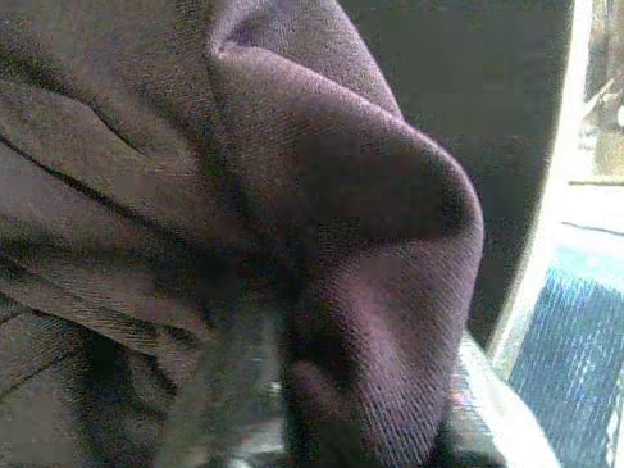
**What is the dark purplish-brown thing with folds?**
A piece of cloth, maybe a garment.

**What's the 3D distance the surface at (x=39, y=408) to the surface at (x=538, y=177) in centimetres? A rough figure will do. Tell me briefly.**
Roughly 12 centimetres.

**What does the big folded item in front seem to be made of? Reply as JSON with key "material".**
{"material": "fabric"}

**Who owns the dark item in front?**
Can't tell from the photo.

